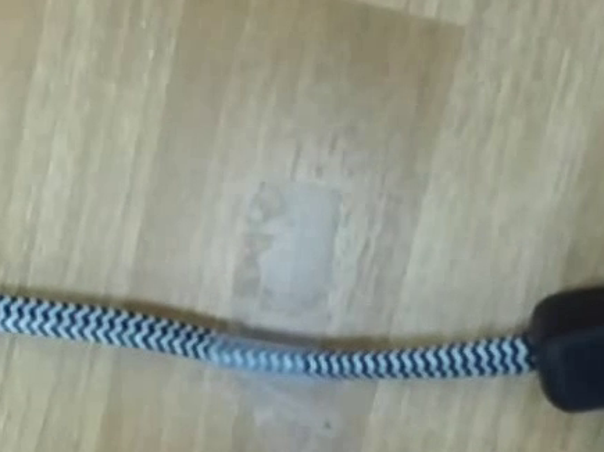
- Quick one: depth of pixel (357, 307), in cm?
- 18.9 centimetres.
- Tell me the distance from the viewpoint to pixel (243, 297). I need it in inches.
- 7.7 inches.
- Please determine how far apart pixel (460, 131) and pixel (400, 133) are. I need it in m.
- 0.011 metres.
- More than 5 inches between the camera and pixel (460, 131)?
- Yes.
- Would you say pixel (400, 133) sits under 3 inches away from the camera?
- No.
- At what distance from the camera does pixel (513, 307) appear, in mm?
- 179 millimetres.
